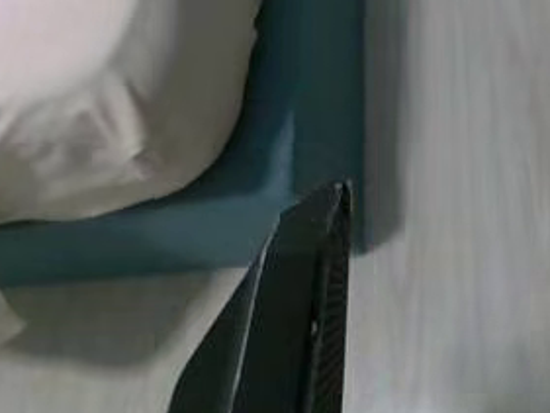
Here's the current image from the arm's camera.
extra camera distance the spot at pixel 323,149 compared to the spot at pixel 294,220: 26.1 inches
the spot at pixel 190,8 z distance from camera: 24.1 inches
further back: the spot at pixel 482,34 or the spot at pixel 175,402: the spot at pixel 482,34
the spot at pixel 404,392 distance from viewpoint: 30.4 inches
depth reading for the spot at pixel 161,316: 35.8 inches
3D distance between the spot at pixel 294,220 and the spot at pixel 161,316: 32.6 inches
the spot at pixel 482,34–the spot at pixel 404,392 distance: 15.6 inches
